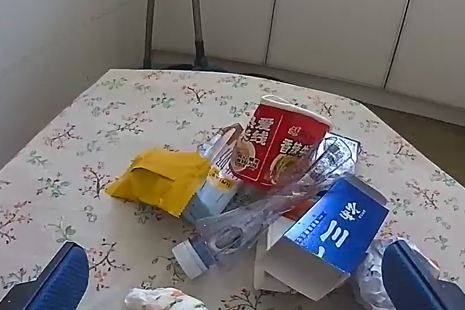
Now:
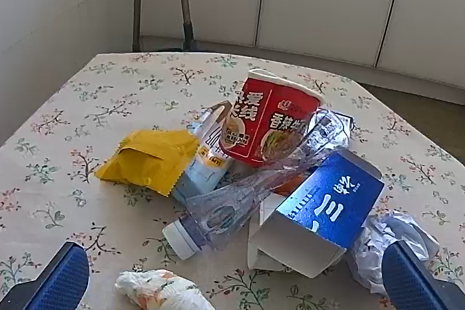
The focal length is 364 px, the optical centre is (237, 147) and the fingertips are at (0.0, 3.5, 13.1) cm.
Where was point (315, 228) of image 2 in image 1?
[321, 253]
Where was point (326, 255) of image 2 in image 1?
[330, 279]
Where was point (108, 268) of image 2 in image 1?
[118, 284]
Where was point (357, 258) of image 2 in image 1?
[360, 282]
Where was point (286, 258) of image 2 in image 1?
[291, 280]
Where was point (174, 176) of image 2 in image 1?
[185, 197]
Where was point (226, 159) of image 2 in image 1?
[236, 181]
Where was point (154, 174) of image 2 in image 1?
[166, 194]
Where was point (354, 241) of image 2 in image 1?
[358, 266]
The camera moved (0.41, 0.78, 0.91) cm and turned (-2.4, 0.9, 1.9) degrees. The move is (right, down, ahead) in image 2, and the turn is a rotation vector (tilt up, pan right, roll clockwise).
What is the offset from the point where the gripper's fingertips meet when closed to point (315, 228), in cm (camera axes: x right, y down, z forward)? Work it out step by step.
In image 1: (321, 253)
Lens distortion: small
Corrected for the turn = (321, 253) rotated by (2.4, -0.9, -1.9) degrees = (317, 234)
Shift in y = 234 - 228 = 6 px, too small to triangulate
Estimated depth ≈ 23.3 cm
Right of the camera ≈ 5.2 cm
Down from the camera ≈ 5.4 cm
Offset = (right, down, depth) - fingertips = (5.2, 5.4, 23.3) - (0.0, 3.5, 13.1) = (5.2, 1.9, 10.2) cm
If I closed now, would that point be between the fingertips? no
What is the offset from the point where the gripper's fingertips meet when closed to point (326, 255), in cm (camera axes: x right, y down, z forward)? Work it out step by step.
In image 1: (330, 279)
Lens distortion: too large to triangulate
Estimated depth ≈ 23.1 cm
Right of the camera ≈ 5.9 cm
Down from the camera ≈ 7.3 cm
Offset = (right, down, depth) - fingertips = (5.9, 7.3, 23.1) - (0.0, 3.5, 13.1) = (5.9, 3.8, 10.0) cm
If I closed now, would that point be between the fingertips? no
